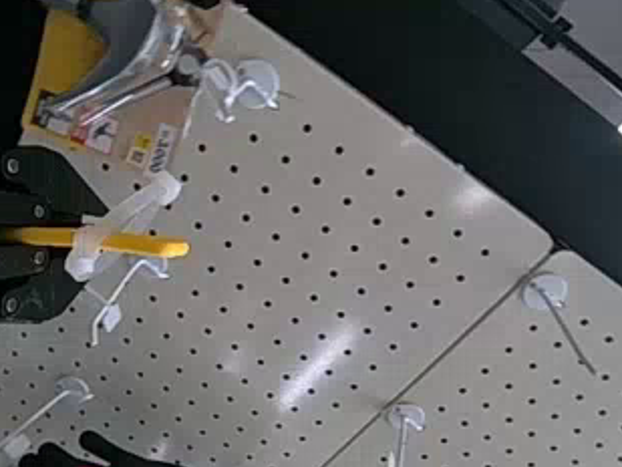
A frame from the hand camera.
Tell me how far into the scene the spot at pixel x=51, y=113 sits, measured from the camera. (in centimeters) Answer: The camera is 24.5 cm from the spot at pixel x=51, y=113.
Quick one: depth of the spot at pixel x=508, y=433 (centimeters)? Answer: It's about 42.9 cm away.
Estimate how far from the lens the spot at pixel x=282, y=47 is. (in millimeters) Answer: Roughly 303 mm from the viewpoint.
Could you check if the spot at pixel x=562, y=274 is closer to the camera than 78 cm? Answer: yes
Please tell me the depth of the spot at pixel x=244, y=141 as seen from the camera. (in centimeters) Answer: Roughly 32.9 cm.
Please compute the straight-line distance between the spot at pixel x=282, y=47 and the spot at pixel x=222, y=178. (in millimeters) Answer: Somewhere around 107 mm.
